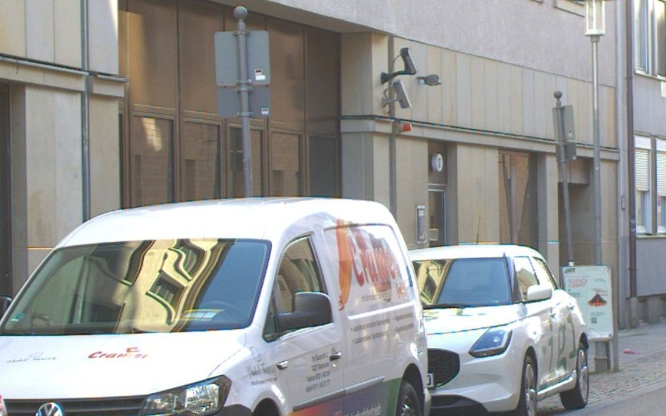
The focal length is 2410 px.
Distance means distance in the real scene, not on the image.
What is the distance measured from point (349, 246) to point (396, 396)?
39.6 inches

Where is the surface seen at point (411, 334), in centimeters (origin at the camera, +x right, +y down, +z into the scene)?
(49, 79, 1510)

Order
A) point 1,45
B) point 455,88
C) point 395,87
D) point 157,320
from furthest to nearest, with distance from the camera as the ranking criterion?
1. point 455,88
2. point 395,87
3. point 1,45
4. point 157,320

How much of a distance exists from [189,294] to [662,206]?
88.5ft

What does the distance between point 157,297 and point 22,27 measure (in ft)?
13.3

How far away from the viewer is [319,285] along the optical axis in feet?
46.1

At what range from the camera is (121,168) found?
20.4 meters

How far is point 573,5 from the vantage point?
34950 millimetres

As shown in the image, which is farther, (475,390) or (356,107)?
(356,107)

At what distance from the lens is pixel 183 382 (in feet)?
39.9

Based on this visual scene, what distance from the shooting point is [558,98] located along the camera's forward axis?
34.0 m

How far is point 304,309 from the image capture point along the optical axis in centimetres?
1310

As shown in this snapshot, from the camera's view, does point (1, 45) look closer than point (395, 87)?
Yes

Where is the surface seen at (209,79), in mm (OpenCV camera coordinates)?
(-1192, -1235, 23254)

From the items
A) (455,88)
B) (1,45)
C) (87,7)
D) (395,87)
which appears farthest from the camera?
(455,88)

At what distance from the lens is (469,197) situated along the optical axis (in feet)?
100

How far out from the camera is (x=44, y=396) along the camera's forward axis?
12255 millimetres

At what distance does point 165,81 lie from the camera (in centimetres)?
2230

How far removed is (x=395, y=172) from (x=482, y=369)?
9.34m

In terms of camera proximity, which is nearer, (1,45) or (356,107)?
(1,45)

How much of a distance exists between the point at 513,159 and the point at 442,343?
16200 mm

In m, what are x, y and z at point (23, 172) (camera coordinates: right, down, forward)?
(-2.39, -0.27, 18.68)

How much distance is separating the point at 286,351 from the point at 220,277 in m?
1.63
